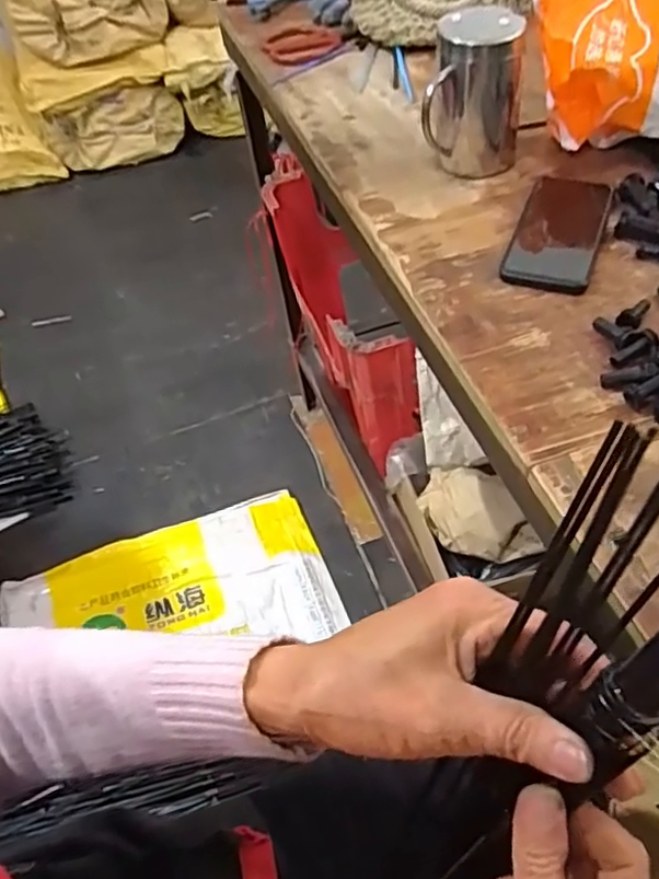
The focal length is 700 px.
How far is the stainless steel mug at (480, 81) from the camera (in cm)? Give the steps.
Edges: (480, 5), (465, 179)
True size ≈ 16.7 cm
Apparent size = √((480 − 465)² + (179 − 5)²) = 175 px
Depth = focal length × true size / apparent size = 700 × 16.7 / 175 = 66.8 cm
